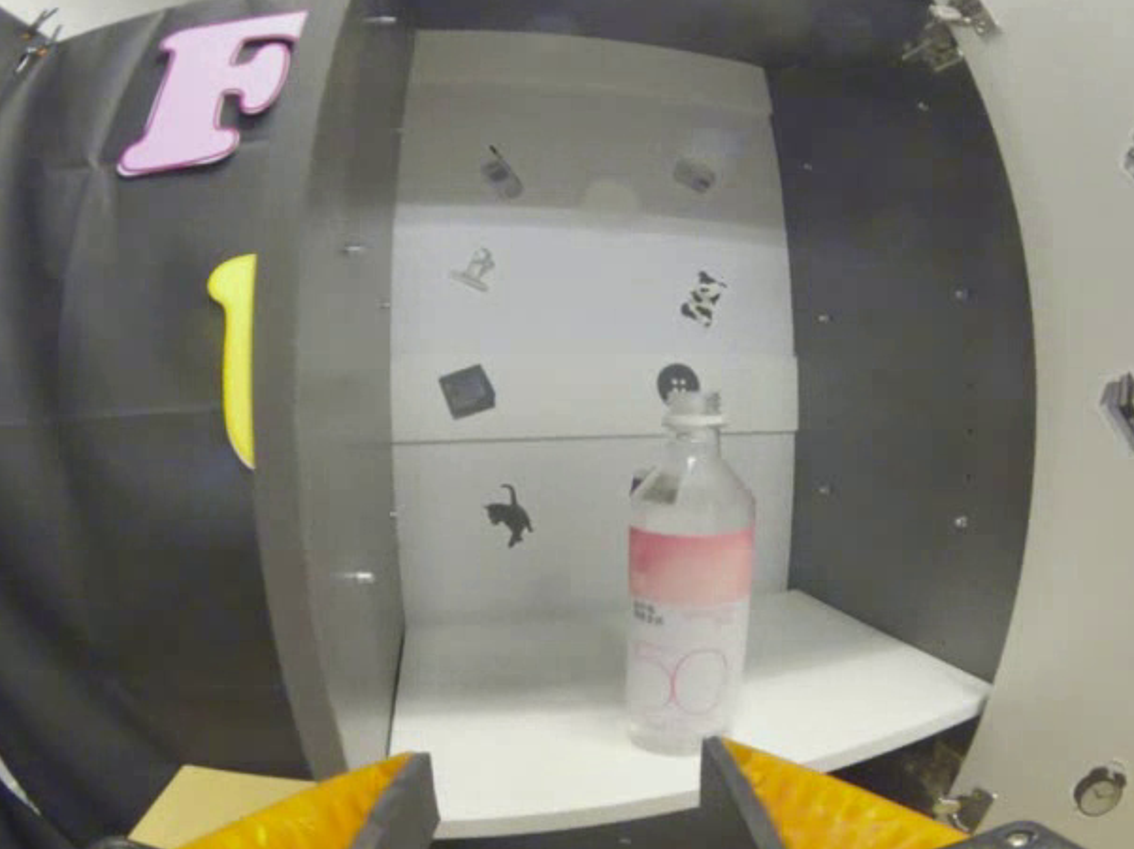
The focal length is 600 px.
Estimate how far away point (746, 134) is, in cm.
50.9
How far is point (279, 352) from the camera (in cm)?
16.8
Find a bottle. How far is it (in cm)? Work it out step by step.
Pixel: (692, 503)
Edges: (630, 570), (753, 573)
Apparent size = √((753 - 630)² + (573 - 570)²) = 123 px
Physical size ≈ 5.7 cm
Depth = focal length × physical size / apparent size = 600 × 5.7 / 123 = 27.8 cm
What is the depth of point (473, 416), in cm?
47.5
